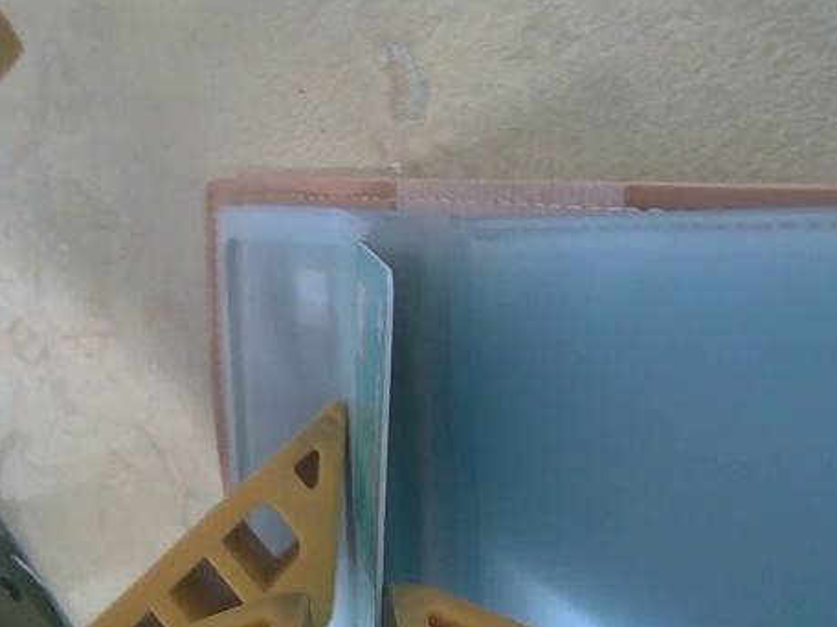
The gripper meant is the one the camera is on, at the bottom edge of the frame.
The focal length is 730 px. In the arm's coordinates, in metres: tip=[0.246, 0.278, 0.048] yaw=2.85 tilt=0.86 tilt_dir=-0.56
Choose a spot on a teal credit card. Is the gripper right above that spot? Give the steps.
Teal credit card: at (369, 406)
Spot straight below the gripper: (500, 541)
Gap right in the picture: about -0.021 m
Gap up in the picture: about 0.019 m
Picture right, in the arm's axes = (cos(yaw), sin(yaw)) = (cos(2.85), sin(2.85)) = (-0.958, 0.287)
Picture up, in the arm's axes = (-sin(yaw), cos(yaw)) = (-0.287, -0.958)
Move = gap right * picture right + gap up * picture up = -0.021 * (-0.958, 0.287) + 0.019 * (-0.287, -0.958) = (0.015, -0.024) m
Goal = tip + move = (0.246, 0.278) + (0.015, -0.024) = (0.261, 0.254) m
Length of the move = sqrt(0.015^2 + (-0.024)^2) = 0.028 m
Lined up (within 0.02 m)? 0.028 >= 0.02, so no
